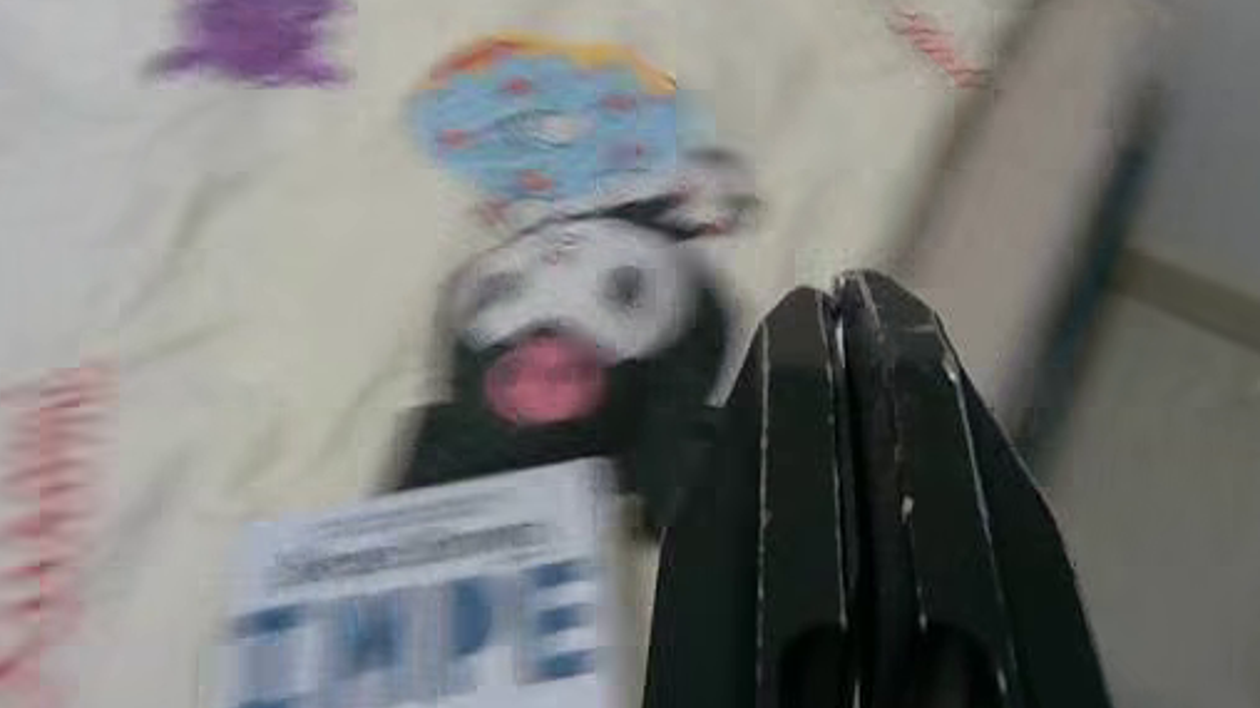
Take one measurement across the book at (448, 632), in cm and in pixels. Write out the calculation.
Physical size ≈ 14.1 cm
Opposite edges: (227, 632), (620, 632)
Apparent size = 620 − 227 = 393 px
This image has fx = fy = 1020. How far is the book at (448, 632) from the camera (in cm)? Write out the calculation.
Distance from the camera = focal length × physical size ÷ apparent size = 1020 × 14.1 ÷ 393 = 36.6 cm
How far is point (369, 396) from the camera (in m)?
0.433
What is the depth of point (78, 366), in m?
0.428
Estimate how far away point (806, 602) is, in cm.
6.8
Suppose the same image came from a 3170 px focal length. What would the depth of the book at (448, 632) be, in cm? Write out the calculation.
Distance from the camera = focal length × physical size ÷ apparent size = 3170 × 14.1 ÷ 393 = 113.7 cm
